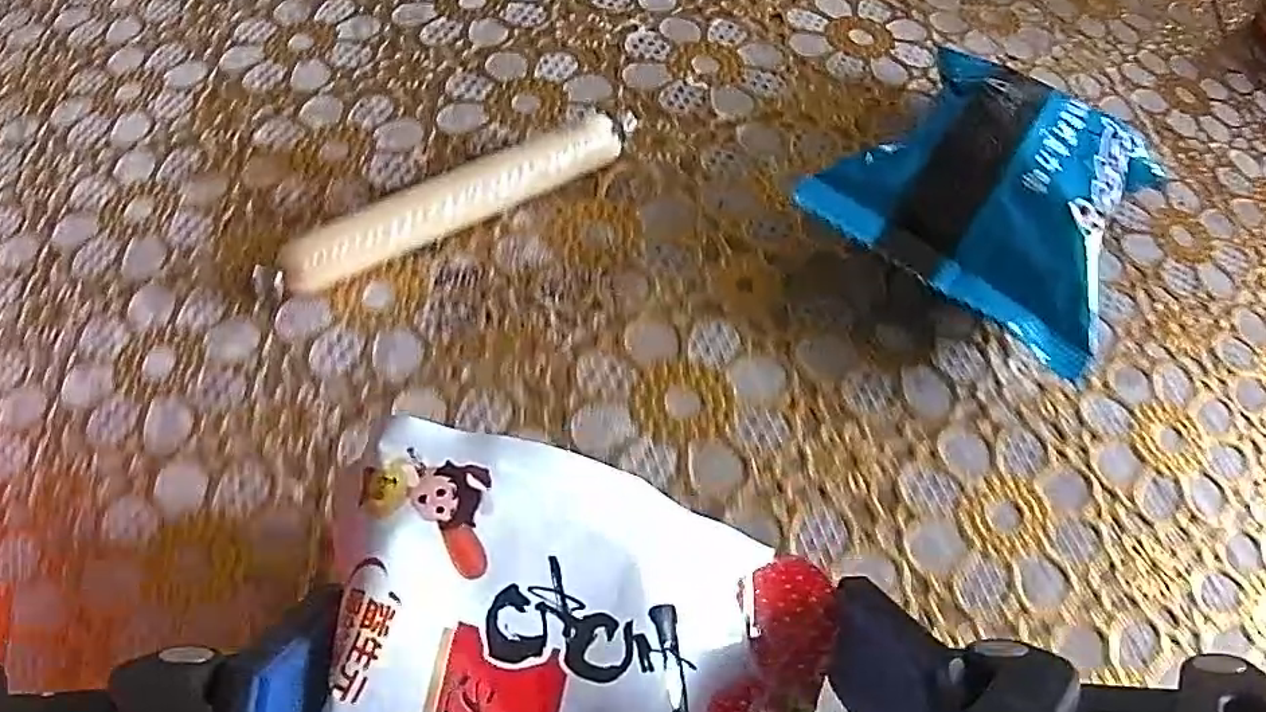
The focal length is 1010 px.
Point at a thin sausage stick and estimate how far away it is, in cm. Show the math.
Position in the image: (496, 182)
Endpoints: (283, 275), (615, 130)
Size in pixels = √((615 − 283)² + (275 − 130)²) = 362 px
Actual size ≈ 8.0 cm
Distance = focal length × actual size / size in pixels = 1010 × 8.0 / 362 = 22.3 cm
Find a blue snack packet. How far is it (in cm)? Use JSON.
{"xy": [989, 200], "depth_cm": 19.2}
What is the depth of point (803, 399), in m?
0.196
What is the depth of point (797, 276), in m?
0.214
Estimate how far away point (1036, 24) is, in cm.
27.7
